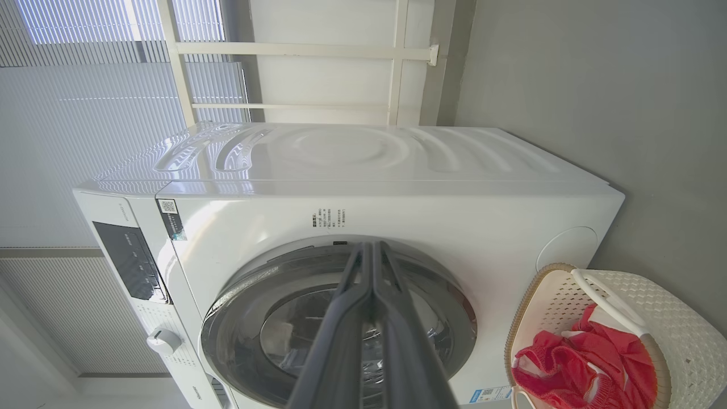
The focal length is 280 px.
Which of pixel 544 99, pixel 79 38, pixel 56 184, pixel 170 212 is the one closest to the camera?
pixel 170 212

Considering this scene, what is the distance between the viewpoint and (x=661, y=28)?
0.338m

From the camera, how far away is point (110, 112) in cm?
103.1

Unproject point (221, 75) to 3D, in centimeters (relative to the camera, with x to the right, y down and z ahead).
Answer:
(-52.0, -47.1, 100.4)

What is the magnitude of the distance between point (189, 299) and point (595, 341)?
0.569m

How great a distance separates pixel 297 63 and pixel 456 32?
1.822 feet

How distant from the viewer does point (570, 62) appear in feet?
1.663

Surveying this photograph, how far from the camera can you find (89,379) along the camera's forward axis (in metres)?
1.696

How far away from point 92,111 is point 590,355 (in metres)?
1.604

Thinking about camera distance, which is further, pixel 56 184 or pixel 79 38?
pixel 56 184

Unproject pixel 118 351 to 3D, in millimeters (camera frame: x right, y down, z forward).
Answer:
(-1495, 904, 1626)

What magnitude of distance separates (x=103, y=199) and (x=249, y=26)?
0.847 meters

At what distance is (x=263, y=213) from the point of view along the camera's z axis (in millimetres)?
347

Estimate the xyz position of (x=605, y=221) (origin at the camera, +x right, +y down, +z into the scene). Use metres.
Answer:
(0.356, 0.025, 0.397)

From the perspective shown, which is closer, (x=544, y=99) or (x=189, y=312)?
(x=189, y=312)

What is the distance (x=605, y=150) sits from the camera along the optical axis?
0.436 meters

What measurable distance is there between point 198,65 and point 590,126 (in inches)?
46.20

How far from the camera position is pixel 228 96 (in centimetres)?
104.4

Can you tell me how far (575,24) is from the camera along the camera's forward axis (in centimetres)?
48.9

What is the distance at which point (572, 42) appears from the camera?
0.498 meters

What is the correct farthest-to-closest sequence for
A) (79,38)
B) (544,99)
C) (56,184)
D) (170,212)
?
(56,184), (79,38), (544,99), (170,212)

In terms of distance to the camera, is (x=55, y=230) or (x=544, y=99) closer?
(x=544, y=99)

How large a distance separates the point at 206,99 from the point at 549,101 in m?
1.108
